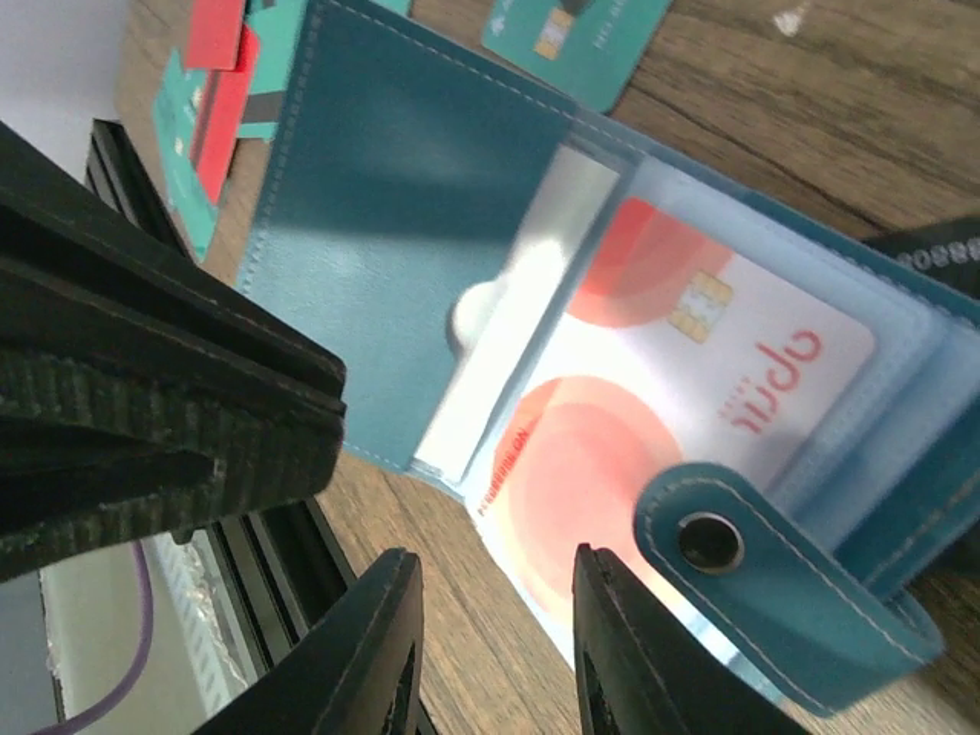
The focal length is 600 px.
- Wrist-cam up/down from the gripper axis toward the teal VIP card at pixel 584,46: up
- Wrist-cam up/down from the gripper axis toward the teal-blue card holder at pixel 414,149: up
- L/R offset from the gripper to the teal-blue card holder: left: 1.8 centimetres
- sideways alignment to the teal VIP card at pixel 584,46: right: 2.0 centimetres
- forward TCP travel left to the teal-blue card holder: 6.2 centimetres
